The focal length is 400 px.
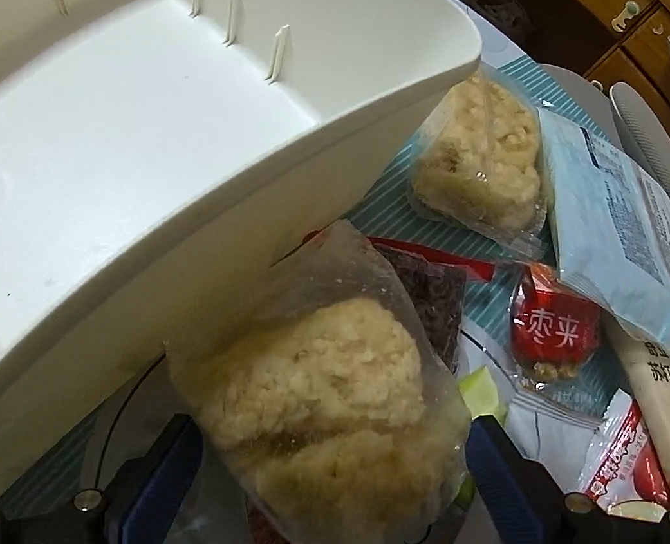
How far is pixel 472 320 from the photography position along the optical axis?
16.3cm

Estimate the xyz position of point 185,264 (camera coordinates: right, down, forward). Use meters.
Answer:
(-0.030, -0.002, 0.075)

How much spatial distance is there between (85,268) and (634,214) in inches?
9.83

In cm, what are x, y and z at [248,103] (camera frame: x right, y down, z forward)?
(-4.0, -7.9, 17.0)

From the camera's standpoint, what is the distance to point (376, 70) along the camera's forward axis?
0.425 ft

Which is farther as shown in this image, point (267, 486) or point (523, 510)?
point (267, 486)

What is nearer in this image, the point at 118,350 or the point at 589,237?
the point at 118,350

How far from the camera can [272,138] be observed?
0.544ft

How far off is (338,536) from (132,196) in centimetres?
14.5

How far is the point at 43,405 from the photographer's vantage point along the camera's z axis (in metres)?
0.071

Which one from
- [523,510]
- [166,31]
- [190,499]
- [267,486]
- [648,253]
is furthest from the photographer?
[166,31]

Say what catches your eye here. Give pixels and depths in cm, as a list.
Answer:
- pale blue packet (620, 240): 13.6 cm
- red date packet (554, 331): 13.9 cm

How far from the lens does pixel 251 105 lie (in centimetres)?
17.0

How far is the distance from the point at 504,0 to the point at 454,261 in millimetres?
1426

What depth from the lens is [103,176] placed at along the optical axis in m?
0.146

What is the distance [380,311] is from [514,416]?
62 mm

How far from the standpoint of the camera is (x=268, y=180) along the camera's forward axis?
0.068m

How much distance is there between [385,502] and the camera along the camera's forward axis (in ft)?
0.318
